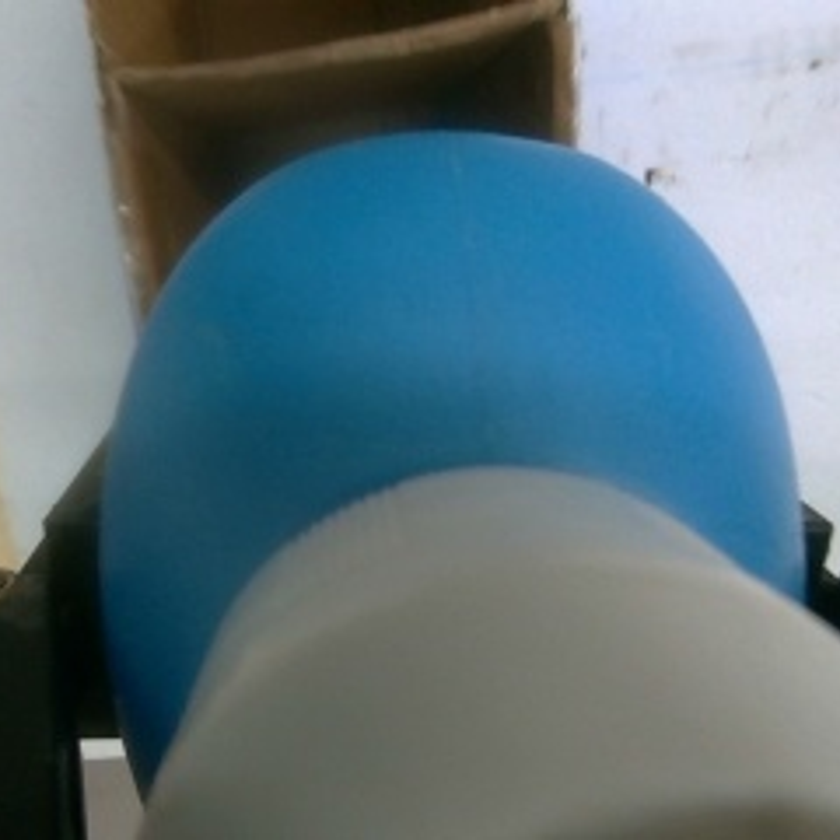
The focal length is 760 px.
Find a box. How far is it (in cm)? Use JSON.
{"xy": [246, 82], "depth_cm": 16.9}
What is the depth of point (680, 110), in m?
0.311
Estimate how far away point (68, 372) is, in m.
0.355
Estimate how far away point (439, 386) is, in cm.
8.4
